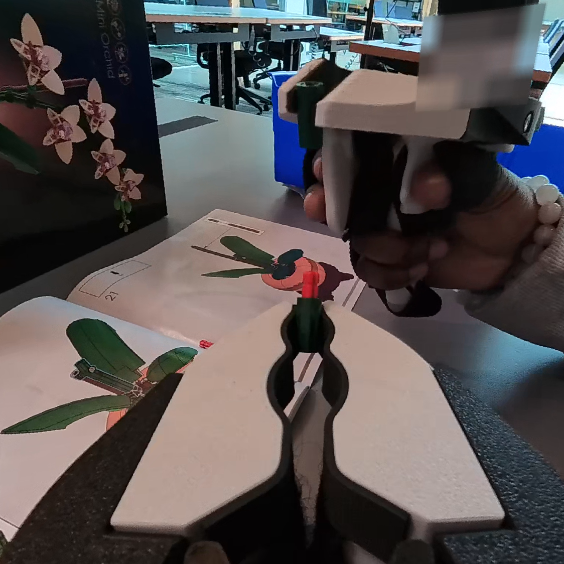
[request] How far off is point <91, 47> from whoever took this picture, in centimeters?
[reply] I'd say 29.6 centimeters.
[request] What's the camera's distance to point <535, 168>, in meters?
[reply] Maybe 0.359 meters.
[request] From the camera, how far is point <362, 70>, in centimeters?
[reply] Looks like 12.8 centimeters.
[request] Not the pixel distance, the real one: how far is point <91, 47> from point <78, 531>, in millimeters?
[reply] 315 millimeters or so.
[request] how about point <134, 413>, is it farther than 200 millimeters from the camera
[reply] no
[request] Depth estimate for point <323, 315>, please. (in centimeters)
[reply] Depth: 11.9 centimeters.
